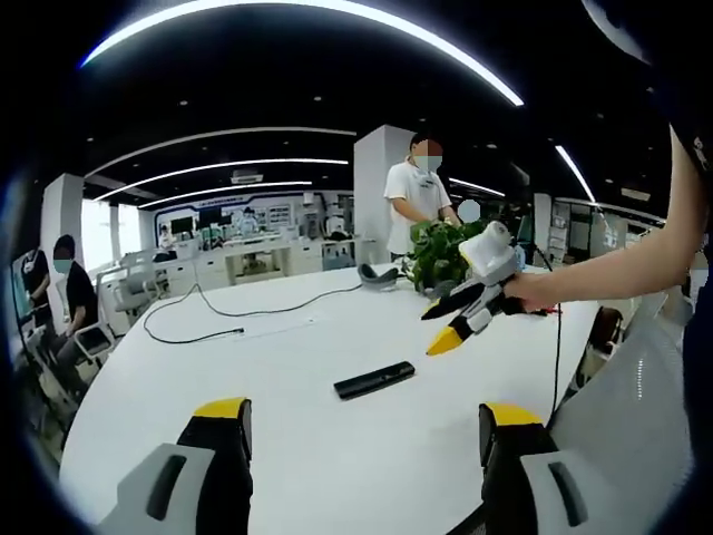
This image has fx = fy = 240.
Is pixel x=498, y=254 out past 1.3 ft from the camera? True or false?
False
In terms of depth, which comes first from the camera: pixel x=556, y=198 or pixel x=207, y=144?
Pixel x=207, y=144
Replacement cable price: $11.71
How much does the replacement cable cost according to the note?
It costs $11.71.
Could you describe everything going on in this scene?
A wide fisheye view shows a bright office or lab with a dark ceiling and long strip lights, with a large white table in front holding a slim black object, a cable and a leafy green plant. An arm reaches in from the right holding a gripper with yellow tips, while a person in a white T-shirt stands behind the plant. Other people and more desks can be seen further back.
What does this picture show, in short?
It shows a white table in a busy office or lab, with a hand-held gripper reaching in over it near a black object and a leafy plant.
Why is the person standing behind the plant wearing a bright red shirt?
The shirt on the person behind the plant is actually white, not red.
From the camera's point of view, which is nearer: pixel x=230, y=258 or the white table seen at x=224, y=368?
The white table seen at x=224, y=368
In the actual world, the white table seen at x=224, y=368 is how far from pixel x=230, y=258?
8.9 ft
